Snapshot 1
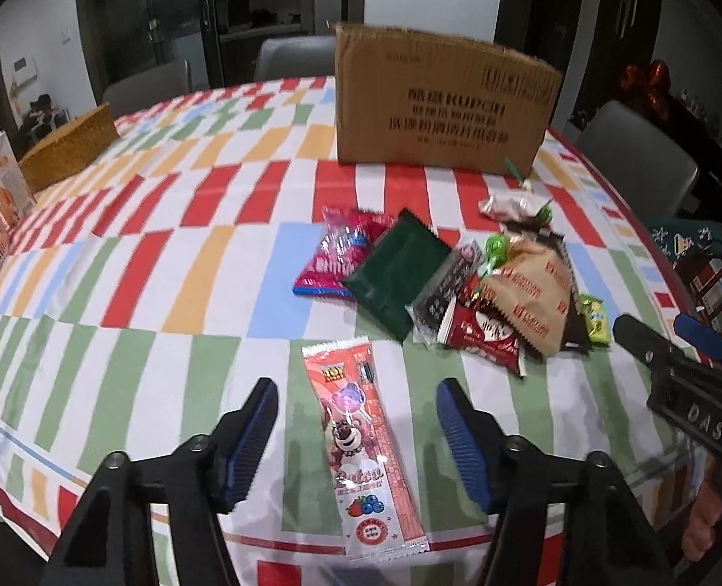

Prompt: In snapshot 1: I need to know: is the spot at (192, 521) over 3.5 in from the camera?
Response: No.

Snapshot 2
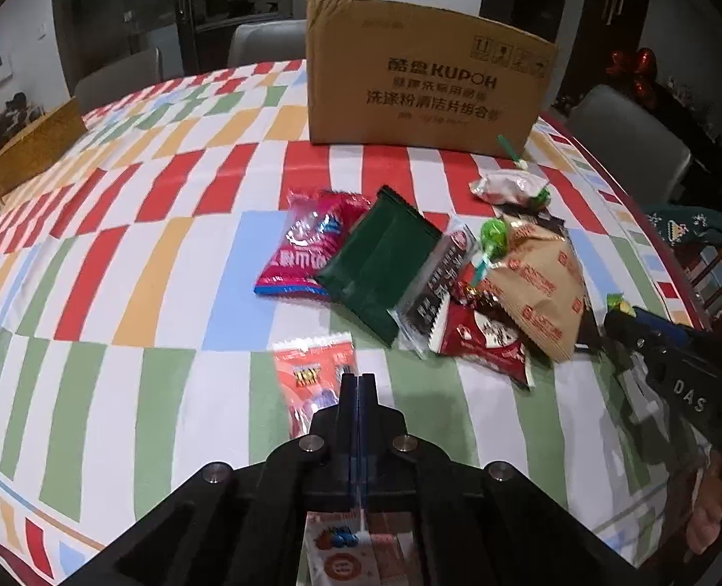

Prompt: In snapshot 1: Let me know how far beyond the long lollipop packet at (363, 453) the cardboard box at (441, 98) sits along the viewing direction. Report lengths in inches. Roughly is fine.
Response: 4 in.

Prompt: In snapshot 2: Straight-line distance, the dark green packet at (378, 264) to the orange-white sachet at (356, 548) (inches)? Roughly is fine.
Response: 5 in.

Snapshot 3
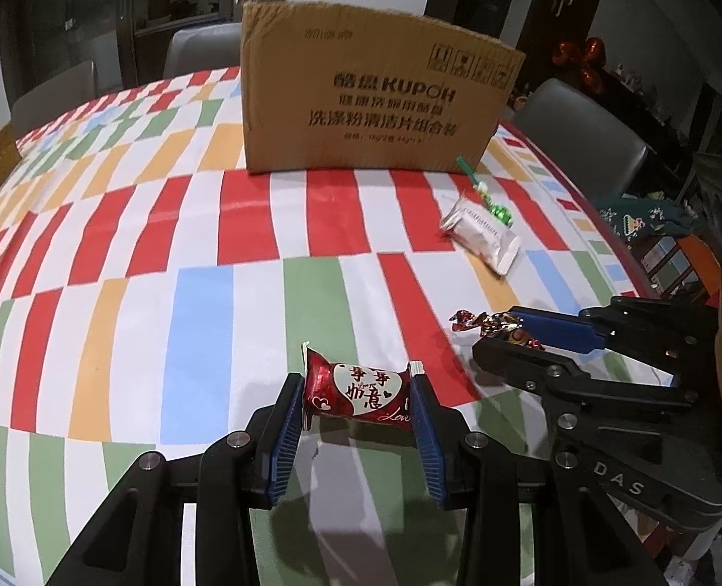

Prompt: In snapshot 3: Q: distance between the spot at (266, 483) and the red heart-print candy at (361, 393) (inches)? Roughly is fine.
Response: 2 in.

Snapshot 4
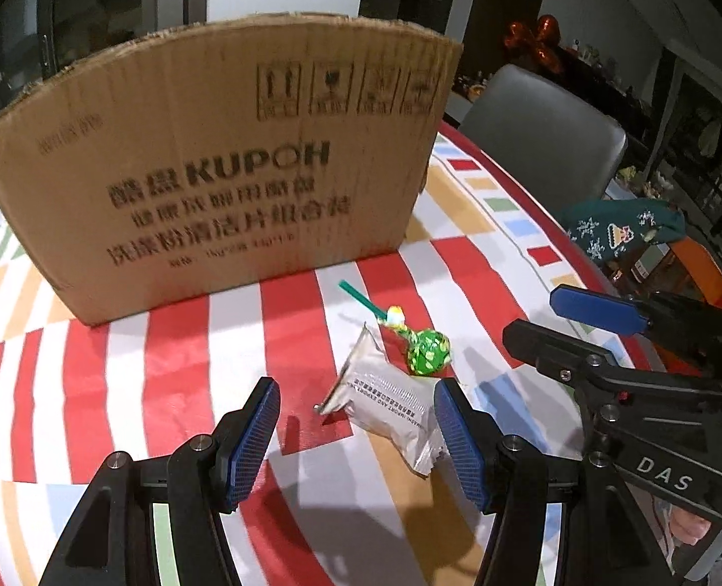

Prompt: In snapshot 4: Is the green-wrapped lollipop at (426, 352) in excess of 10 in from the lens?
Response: No.

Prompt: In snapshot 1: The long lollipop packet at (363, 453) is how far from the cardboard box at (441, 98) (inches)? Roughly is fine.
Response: 12 in.

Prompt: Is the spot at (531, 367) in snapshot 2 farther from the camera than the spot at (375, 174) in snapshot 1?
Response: No.

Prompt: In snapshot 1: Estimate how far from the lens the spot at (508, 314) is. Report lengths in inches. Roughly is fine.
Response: 6 in.

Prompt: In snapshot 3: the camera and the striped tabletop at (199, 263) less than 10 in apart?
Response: Yes.

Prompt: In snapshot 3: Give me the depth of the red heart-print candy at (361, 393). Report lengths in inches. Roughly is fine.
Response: 4 in.

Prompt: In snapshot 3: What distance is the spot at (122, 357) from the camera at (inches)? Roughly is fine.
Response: 5 in.

